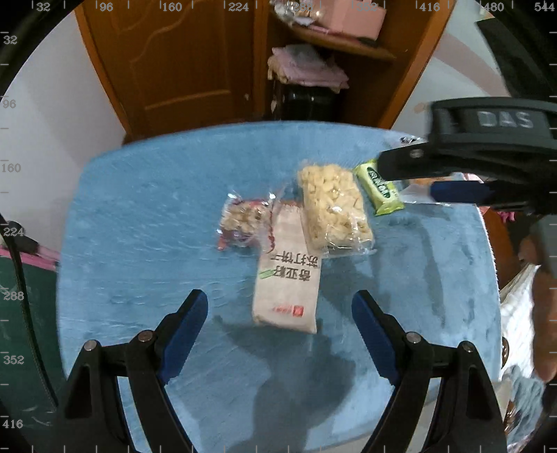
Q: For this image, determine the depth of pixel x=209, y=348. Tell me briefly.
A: About 0.169 meters from the camera.
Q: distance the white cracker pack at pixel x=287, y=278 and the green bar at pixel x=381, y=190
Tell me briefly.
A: About 0.148 meters, straight-line.
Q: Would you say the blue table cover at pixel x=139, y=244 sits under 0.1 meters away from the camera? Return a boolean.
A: false
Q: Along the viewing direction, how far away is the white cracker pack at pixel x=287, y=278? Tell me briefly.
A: 0.184 meters.
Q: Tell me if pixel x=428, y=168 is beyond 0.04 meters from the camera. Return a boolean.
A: true
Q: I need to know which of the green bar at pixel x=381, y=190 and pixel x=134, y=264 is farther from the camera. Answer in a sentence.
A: The green bar at pixel x=381, y=190, it's more distant.
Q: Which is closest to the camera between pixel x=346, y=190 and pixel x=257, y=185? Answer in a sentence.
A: Pixel x=346, y=190 is in front.
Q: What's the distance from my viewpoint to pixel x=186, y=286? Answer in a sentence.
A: The camera is 0.187 meters from pixel x=186, y=286.
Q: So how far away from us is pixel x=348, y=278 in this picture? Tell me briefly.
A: Maybe 0.199 meters.
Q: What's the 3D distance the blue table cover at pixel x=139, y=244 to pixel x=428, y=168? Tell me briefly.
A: roughly 0.253 meters
